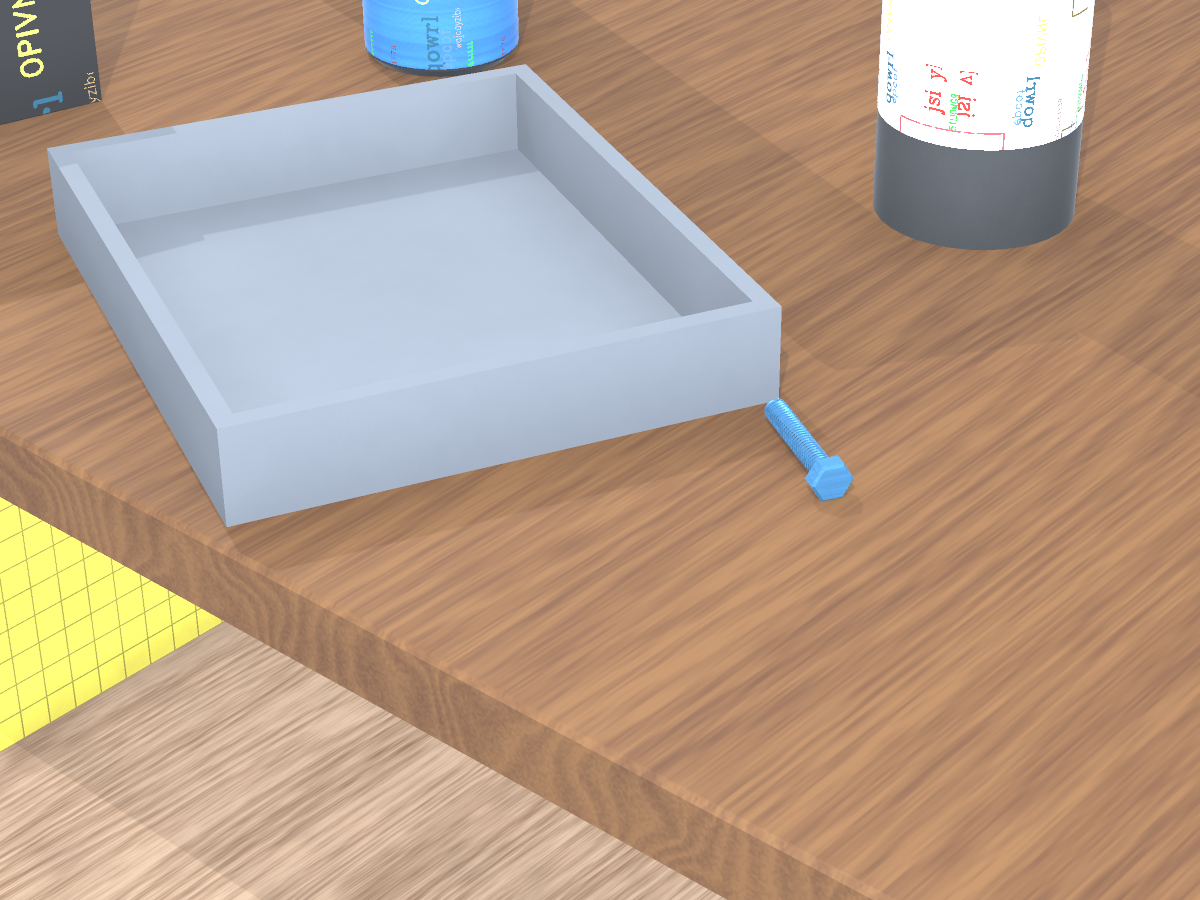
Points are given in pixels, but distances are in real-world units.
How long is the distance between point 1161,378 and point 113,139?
0.389 metres

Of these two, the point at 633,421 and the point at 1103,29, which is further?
the point at 1103,29

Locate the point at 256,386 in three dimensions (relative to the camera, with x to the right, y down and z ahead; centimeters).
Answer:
(-11.4, -2.1, 86.6)

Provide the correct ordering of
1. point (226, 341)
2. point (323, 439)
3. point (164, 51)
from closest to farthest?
1. point (323, 439)
2. point (226, 341)
3. point (164, 51)

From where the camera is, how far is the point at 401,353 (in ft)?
2.902

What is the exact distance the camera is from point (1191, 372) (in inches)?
34.43

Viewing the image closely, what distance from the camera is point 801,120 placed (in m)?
1.055

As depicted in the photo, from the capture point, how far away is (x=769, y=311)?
2.762ft

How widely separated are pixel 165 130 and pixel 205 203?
33 mm

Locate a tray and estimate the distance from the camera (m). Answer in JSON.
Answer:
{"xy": [402, 287], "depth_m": 0.926}

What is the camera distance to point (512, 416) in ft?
2.693

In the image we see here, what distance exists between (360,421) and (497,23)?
13.41 inches

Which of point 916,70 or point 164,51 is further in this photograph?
point 164,51

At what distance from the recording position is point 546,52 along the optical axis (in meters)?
1.118

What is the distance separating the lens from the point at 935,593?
2.504 feet

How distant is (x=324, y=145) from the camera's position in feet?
3.252

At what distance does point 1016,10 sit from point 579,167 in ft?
0.563

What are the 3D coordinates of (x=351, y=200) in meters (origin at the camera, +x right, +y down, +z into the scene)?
(-0.094, -0.095, 0.987)
